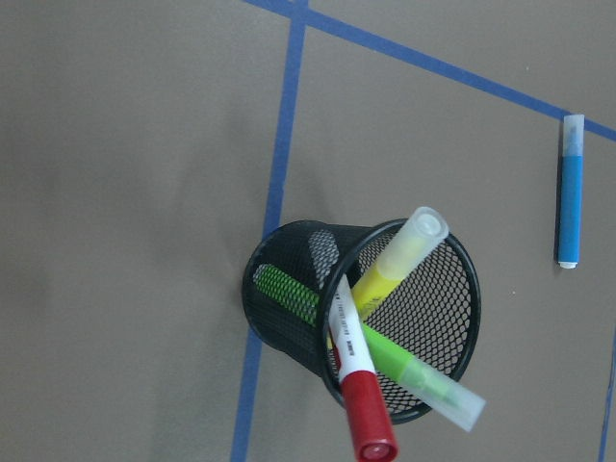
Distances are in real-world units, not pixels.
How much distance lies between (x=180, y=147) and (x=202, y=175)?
19 mm

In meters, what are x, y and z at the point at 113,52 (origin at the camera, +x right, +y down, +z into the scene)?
(-0.096, -0.089, 0.221)

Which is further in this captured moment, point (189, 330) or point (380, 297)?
point (189, 330)

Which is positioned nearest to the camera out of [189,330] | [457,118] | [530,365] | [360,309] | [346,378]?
[346,378]

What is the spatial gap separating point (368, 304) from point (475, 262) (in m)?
0.165

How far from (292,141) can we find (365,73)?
0.071m

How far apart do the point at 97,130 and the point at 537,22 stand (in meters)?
0.351

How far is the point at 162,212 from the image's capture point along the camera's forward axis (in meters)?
0.236

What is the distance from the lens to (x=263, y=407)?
0.269 meters

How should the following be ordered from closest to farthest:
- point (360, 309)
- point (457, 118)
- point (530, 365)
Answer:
1. point (360, 309)
2. point (457, 118)
3. point (530, 365)

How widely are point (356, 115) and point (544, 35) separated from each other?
207 millimetres

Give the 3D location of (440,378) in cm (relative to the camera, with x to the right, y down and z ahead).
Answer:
(5.8, 6.4, 19.7)

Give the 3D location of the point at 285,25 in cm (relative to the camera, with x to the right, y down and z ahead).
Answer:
(-1.3, -12.2, 26.3)

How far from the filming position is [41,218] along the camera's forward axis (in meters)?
0.210

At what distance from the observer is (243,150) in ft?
0.837

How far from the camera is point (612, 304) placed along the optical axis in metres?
0.446

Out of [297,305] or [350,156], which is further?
[350,156]

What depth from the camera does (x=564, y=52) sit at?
0.387 m

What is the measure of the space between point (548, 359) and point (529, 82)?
242 millimetres

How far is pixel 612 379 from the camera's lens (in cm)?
45.3

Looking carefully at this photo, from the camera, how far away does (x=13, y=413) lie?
0.209 metres

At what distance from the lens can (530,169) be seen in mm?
375

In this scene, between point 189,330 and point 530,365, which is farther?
point 530,365
